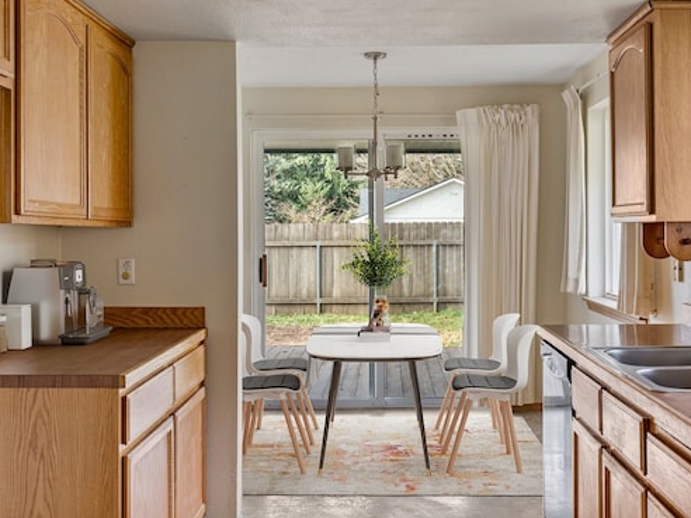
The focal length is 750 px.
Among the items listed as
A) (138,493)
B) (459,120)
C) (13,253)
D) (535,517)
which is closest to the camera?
(138,493)

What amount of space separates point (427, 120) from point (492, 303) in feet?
4.68

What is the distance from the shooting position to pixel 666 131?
2.73 meters

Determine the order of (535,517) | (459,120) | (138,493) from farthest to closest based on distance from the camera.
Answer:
1. (459,120)
2. (535,517)
3. (138,493)

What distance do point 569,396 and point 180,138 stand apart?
1971 mm

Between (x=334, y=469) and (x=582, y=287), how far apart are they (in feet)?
6.37

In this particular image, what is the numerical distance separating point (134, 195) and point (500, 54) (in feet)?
7.63

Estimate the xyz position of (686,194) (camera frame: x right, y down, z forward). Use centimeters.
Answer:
(127, -24, 274)

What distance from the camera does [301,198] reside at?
566 cm

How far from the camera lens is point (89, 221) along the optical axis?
2946 mm

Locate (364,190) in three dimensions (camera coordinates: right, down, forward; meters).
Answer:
(0.15, -0.52, 5.70)

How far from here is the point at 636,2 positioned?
271cm

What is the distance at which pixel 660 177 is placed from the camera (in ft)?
8.99

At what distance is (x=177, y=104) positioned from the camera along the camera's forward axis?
334 cm

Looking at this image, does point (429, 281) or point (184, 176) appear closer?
point (184, 176)

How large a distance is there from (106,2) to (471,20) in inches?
54.3

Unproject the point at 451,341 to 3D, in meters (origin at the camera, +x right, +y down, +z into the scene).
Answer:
(0.80, 0.63, 5.66)

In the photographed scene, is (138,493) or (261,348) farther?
(261,348)

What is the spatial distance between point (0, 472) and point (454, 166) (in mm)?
4046

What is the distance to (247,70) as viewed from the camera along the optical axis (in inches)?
194

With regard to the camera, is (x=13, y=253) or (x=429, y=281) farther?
(x=429, y=281)

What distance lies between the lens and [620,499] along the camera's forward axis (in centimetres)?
219

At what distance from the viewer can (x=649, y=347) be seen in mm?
2614
